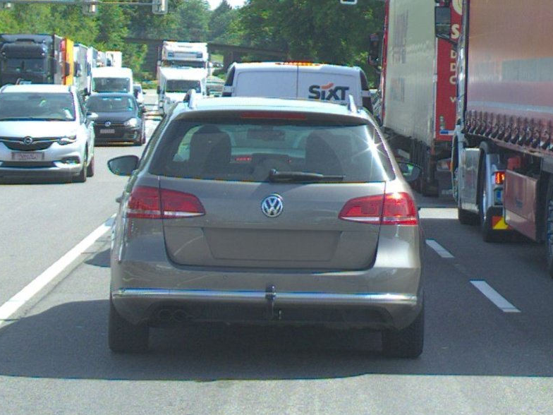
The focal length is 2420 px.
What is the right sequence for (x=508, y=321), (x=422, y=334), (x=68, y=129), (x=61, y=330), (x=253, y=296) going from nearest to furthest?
(x=253, y=296) → (x=422, y=334) → (x=61, y=330) → (x=508, y=321) → (x=68, y=129)

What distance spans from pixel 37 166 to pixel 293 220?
28002mm

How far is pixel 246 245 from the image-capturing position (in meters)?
12.8

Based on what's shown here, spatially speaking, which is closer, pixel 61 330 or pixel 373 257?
pixel 373 257

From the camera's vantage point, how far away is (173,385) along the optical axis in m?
12.3

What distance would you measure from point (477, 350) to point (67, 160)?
26492mm

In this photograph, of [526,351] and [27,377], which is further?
[526,351]

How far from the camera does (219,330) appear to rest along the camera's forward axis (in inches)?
572

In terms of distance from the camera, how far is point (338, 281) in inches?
500

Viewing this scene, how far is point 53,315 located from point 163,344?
2.33 metres

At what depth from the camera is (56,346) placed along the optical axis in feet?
46.0

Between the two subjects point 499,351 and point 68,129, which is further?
point 68,129

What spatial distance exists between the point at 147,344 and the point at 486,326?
2979mm

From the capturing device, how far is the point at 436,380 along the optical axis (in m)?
12.8

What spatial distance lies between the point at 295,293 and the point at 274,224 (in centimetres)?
39

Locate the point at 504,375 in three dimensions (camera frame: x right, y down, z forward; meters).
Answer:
(1.23, 0.90, 13.05)

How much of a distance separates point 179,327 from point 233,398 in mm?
1840

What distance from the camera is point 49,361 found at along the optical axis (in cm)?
1322

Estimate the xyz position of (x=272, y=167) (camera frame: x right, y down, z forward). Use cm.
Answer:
(-2, -21, 1277)

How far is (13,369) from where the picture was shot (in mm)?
12940

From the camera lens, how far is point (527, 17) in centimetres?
2364

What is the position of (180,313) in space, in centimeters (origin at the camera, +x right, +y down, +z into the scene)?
(-52, 58, 1331)

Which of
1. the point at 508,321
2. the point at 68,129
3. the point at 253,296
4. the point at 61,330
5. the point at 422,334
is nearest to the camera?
the point at 253,296
